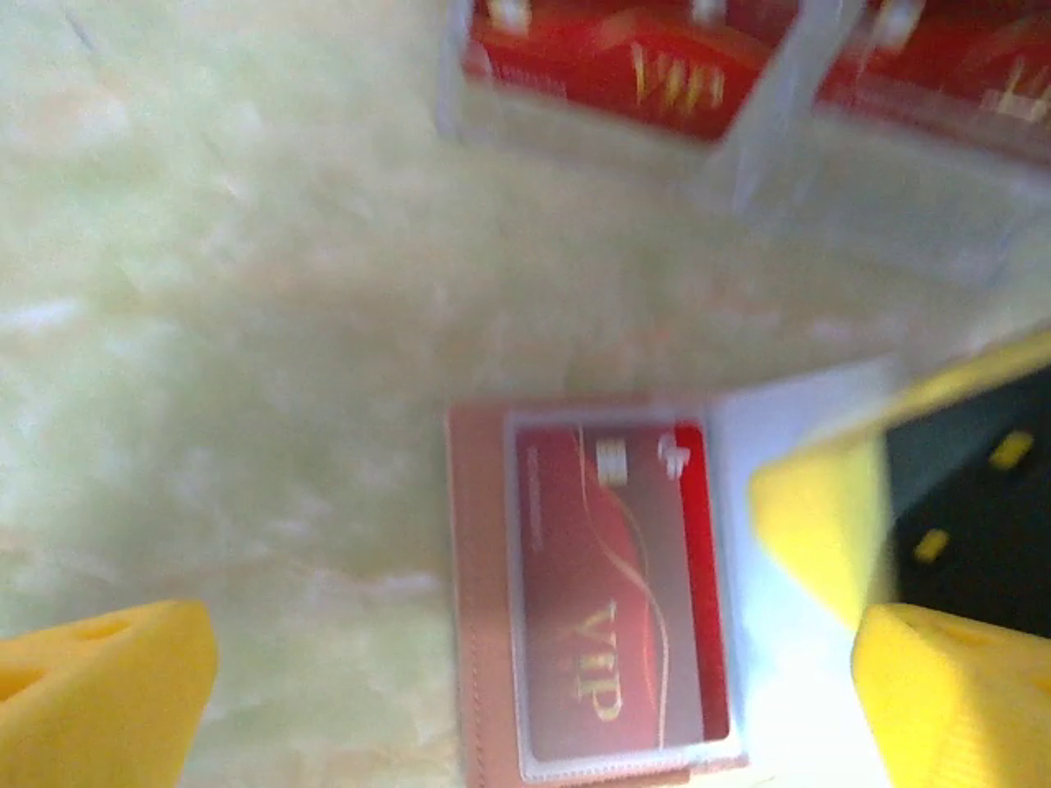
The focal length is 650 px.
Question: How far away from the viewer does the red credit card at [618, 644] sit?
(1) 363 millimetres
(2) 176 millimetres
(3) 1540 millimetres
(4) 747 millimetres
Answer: 2

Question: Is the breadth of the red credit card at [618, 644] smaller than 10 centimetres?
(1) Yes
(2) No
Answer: 1

